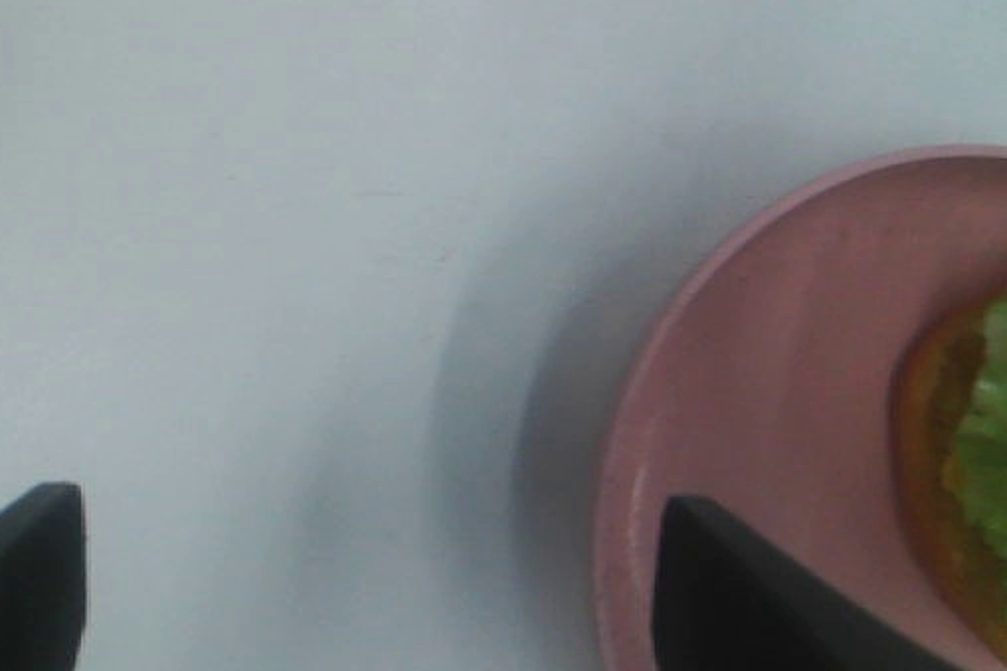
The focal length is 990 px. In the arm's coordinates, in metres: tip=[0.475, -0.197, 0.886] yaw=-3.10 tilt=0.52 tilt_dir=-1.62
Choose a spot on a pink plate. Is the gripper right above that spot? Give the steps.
Pink plate: pixel (760, 379)
Where the gripper would land: (343, 506)
Gap right in the image ~ 0.107 m
Gap up in the image ~ 0.033 m
Image right, in the arm's axes = (cos(yaw), sin(yaw)) = (cos(-3.10), sin(-3.10)) = (-0.999, -0.042)
Image up, in the arm's axes = (-sin(yaw), cos(yaw)) = (0.042, -0.999)
Move = gap right * image right + gap up * image up = 0.107 * (-0.999, -0.042) + 0.033 * (0.042, -0.999) = (-0.106, -0.037) m
New position = tip + move = (0.475, -0.197) + (-0.106, -0.037) = (0.369, -0.234) m
Distance to move = sqrt((-0.106)**2 + (-0.037)**2) = 0.112 m
Lined up (within 0.02 m)? 0.112 >= 0.02, so no
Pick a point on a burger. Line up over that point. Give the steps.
Burger: pixel (974, 458)
Where the gripper would land: (343, 506)
Gap right in the image ~ 0.140 m
Gap up in the image ~ 0.013 m
Image right, in the arm's axes = (cos(yaw), sin(yaw)) = (cos(-3.10), sin(-3.10)) = (-0.999, -0.042)
Image up, in the arm's axes = (-sin(yaw), cos(yaw)) = (0.042, -0.999)
Move = gap right * image right + gap up * image up = 0.140 * (-0.999, -0.042) + 0.013 * (0.042, -0.999) = (-0.139, -0.019) m
New position = tip + move = (0.475, -0.197) + (-0.139, -0.019) = (0.336, -0.216) m
Distance to move = sqrt((-0.139)**2 + (-0.019)**2) = 0.140 m
Lined up already (within 0.02 m)? 0.140 >= 0.02, so no
